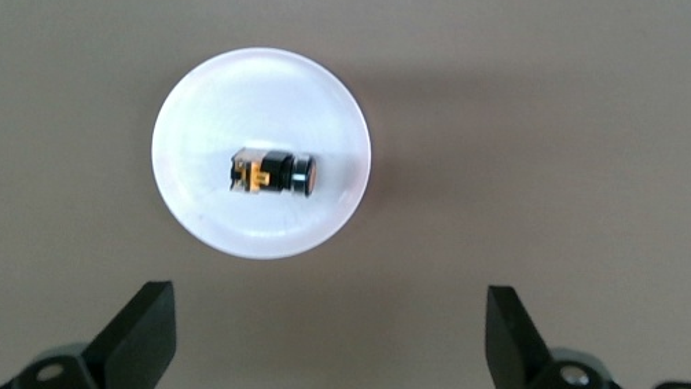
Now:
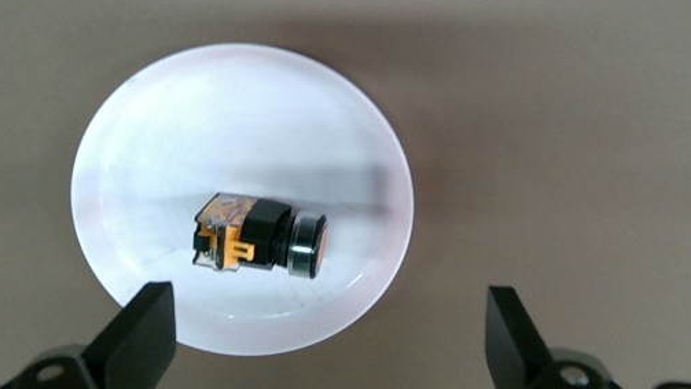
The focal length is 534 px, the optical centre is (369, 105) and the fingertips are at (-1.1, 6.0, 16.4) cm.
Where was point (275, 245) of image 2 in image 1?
[282, 175]
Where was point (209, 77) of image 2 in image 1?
[237, 71]
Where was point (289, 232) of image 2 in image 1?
[290, 167]
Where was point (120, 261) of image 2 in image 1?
[181, 197]
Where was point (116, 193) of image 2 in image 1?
[177, 150]
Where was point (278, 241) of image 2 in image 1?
[284, 172]
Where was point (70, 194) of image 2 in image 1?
[152, 150]
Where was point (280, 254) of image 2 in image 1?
[286, 181]
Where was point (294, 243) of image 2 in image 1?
[294, 173]
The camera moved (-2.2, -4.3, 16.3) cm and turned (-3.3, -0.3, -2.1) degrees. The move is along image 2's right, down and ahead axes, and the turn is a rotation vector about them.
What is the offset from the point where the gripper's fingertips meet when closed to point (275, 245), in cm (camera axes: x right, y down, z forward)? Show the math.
Match in image 1: (282, 175)
Lens distortion: small
Corrected for the turn = (282, 175) rotated by (3.3, 0.3, 2.1) degrees = (283, 141)
Shift in y = 141 - 245 = -104 px
Pixels from centre = 141 - 105 = 36 px
Depth = (focal length · move down - pixels from centre · move ahead) / shift = (534 · (-4.3) - 36 · 16.3) / (-104) = (-2296.2 - 586.8) / (-104) = -2883 / (-104) = 27.7 cm
Right of the camera = (x - centre x) · depth / focal length = (275 - 369) · 27.7 / 534 = -4.9 cm
Down from the camera = (y - centre y) · depth / focal length = (245 - 105) · 27.7 / 534 = 7.3 cm
Offset = (right, down, depth) - fingertips = (-4.9, 7.3, 27.7) - (-1.1, 6.0, 16.4) = (-3.8, 1.3, 11.3) cm
Is that point where the fingertips would close? no
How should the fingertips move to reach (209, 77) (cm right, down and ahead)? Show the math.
Match in image 1: (237, 71)
Lens distortion: small
Corrected for the turn = (237, 71) rotated by (3.3, 0.3, 2.1) degrees = (241, 35)
Shift in y = 35 - 77 = -42 px
Pixels from centre = 35 - 105 = -70 px
Depth = (focal length · move down - pixels from centre · move ahead) / shift = (534 · (-4.3) - (-70) · 16.3) / (-42) = (-2296.2 - (-1141)) / (-42) = -1155.2 / (-42) = 27.5 cm
Right of the camera = (x - centre x) · depth / focal length = (209 - 369) · 27.5 / 534 = -8.2 cm
Down from the camera = (y - centre y) · depth / focal length = (77 - 105) · 27.5 / 534 = -1.4 cm
Offset = (right, down, depth) - fingertips = (-8.2, -1.4, 27.5) - (-1.1, 6.0, 16.4) = (-7.1, -7.4, 11.1) cm
Is that point where the fingertips would close? no
